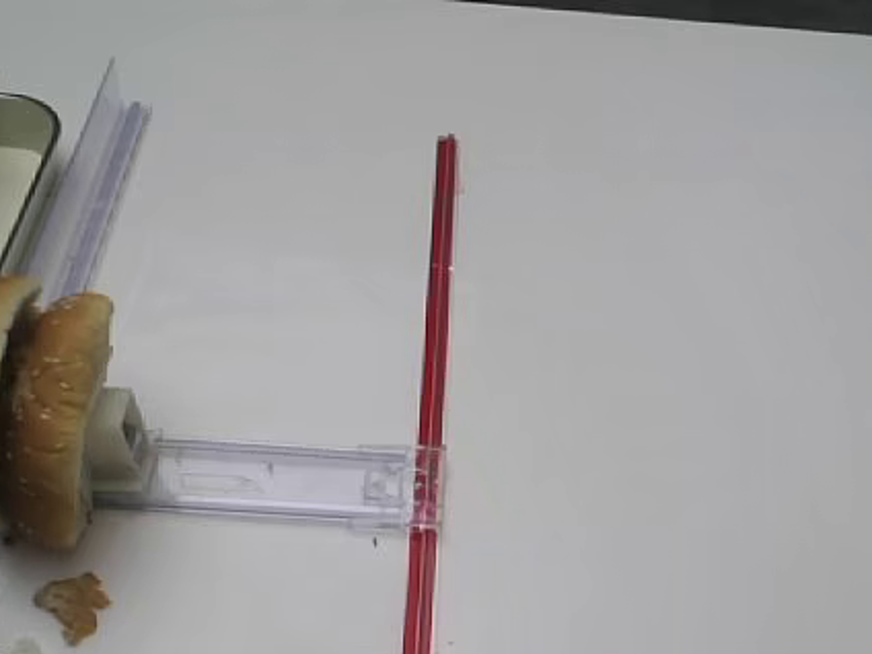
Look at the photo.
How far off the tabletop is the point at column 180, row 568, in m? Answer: Approx. 0.000 m
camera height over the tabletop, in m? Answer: Approx. 0.337 m
